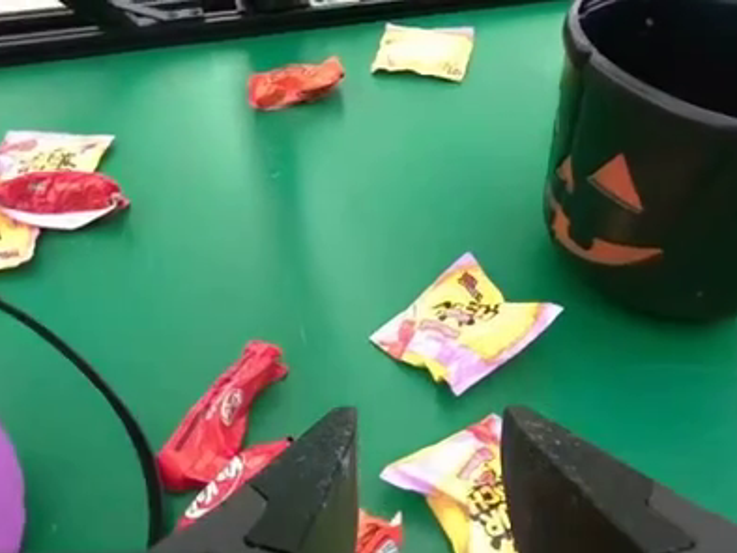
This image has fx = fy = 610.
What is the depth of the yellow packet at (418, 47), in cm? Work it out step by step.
Physical size ~ 8.2 cm
Edges: (381, 43), (470, 55)
Apparent size = sqrt((470 - 381)**2 + (55 - 43)**2) = 90 px
Depth = focal length * physical size / apparent size = 610 * 8.2 / 90 = 55.6 cm
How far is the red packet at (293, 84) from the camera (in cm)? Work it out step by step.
Physical size ~ 7.8 cm
Edges: (250, 95), (342, 73)
Apparent size = sqrt((342 - 250)**2 + (95 - 73)**2) = 95 px
Depth = focal length * physical size / apparent size = 610 * 7.8 / 95 = 50.1 cm
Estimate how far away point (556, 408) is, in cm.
31.1
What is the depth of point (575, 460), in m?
0.082
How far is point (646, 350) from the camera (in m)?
0.336
